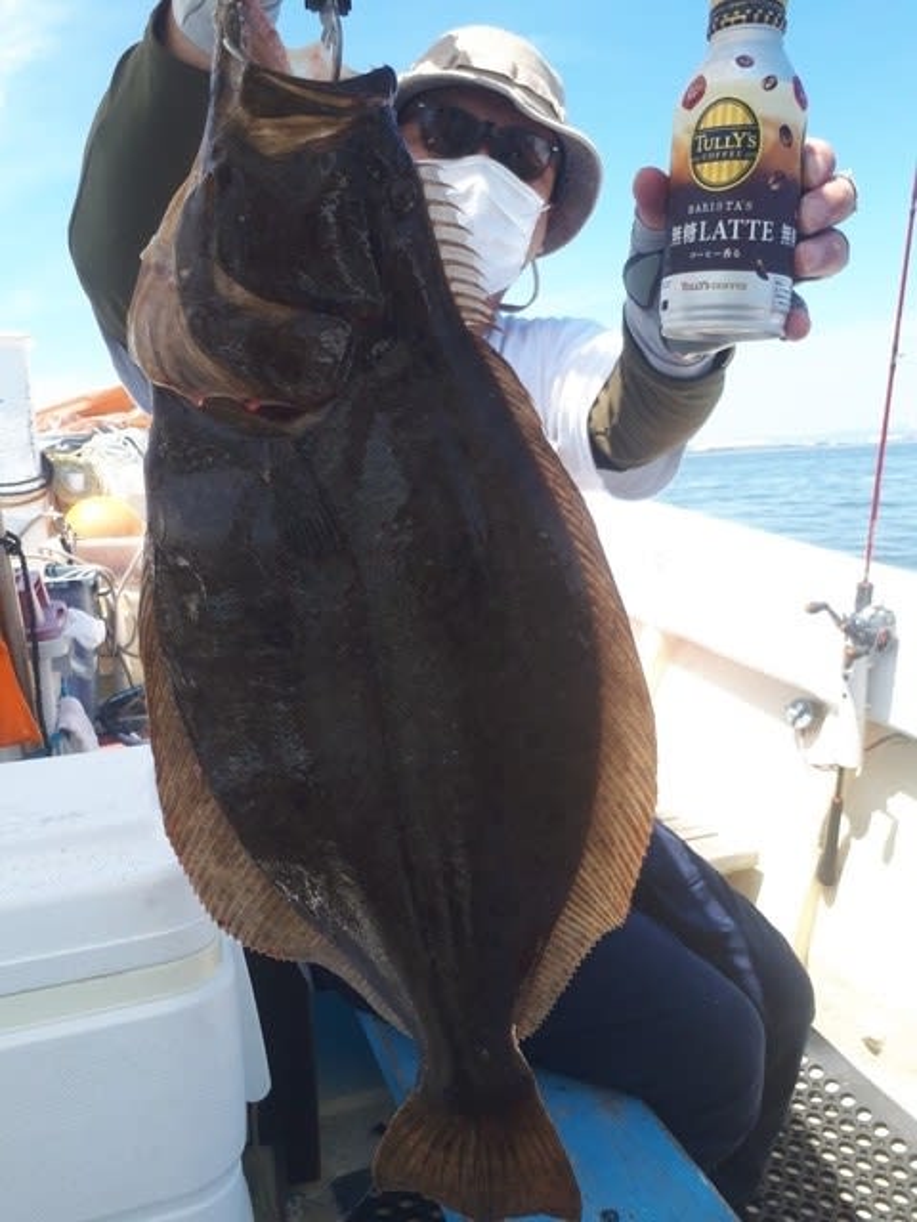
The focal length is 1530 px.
Could you tell me the width of the blue pants at (688, 1014) in meters?
Answer: 0.33
how long the sunglasses at (480, 136) is in meters?
Answer: 0.14
Say how far the white face mask at (493, 214) is from the blue pants at (688, 1014). (in meters)
Answer: 0.69
Estimate the camera's range to the white face mask at (493, 214). (in meters)
Answer: 1.26
